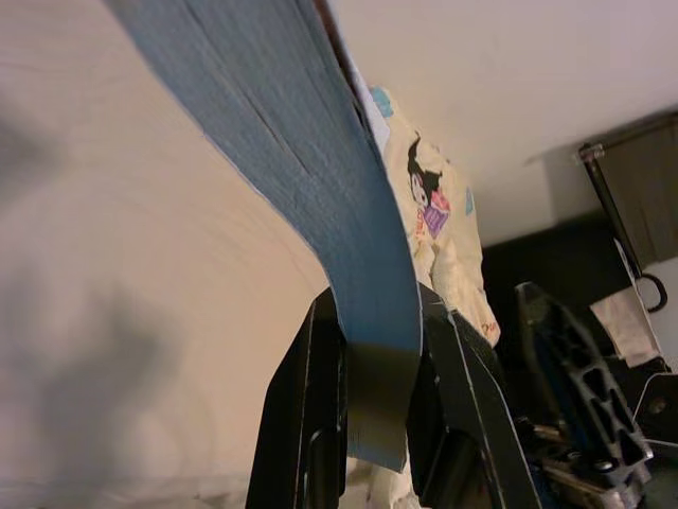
How far apart are pixel x=227, y=89 and pixel x=359, y=246 in real space, point to point, in inches?
-> 1.2 in.
How far apart are pixel x=362, y=299 and pixel x=643, y=443 in real space, point to point?
[1] 3.5 in [2] 2.3 in [3] 8.1 in [4] 5.3 in
-> [4]
How far apart are pixel x=416, y=458 and pixel x=450, y=271 in real space, point to point?
[1] 34.8 in [2] 65.5 in
-> [1]
Is it the case that pixel x=643, y=443 is closer to the camera than pixel x=364, y=135?
[1] No [2] Yes
-> [1]
Out of pixel x=450, y=271 and pixel x=416, y=458, which is closer in?
[1] pixel x=450, y=271 [2] pixel x=416, y=458
-> [2]
Give the depth of pixel x=362, y=299 relative to the camera.
[1] 2.8 in [2] 4.5 in
-> [1]
